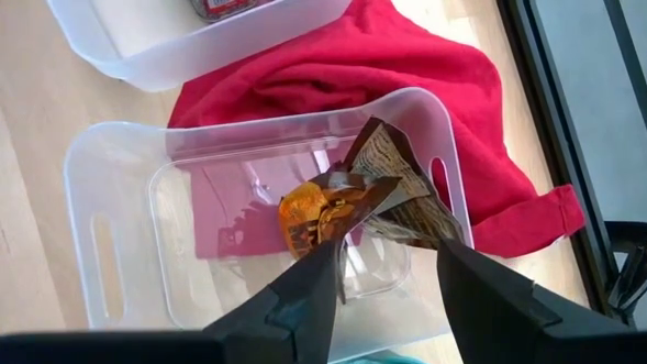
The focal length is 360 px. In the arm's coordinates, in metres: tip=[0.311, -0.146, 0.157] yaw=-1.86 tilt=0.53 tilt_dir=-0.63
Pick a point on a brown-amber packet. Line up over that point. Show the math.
Brown-amber packet: at (330, 208)
Where the gripper would land: (321, 250)
Offset right in the image ≈ -0.006 m, ignoring height (the point only appears right of the landing spot because of the viewpoint)
Offset up in the image ≈ 0.022 m
Image right, in the arm's axes = (cos(yaw), sin(yaw)) = (cos(-1.86), sin(-1.86)) = (-0.285, -0.958)
Image up, in the arm's axes = (-sin(yaw), cos(yaw)) = (0.958, -0.285)
Move = offset right × image right + offset up × image up = -0.006 × (-0.285, -0.958) + 0.022 × (0.958, -0.285) = (0.023, -0.001) m
New position = tip + move = (0.311, -0.146) + (0.023, -0.001) = (0.334, -0.147) m
Length of the move = √(0.023² + (-0.001)²) = 0.023 m
Lined up to begin with (within 0.02 m)? 0.023 ≥ 0.02, so no
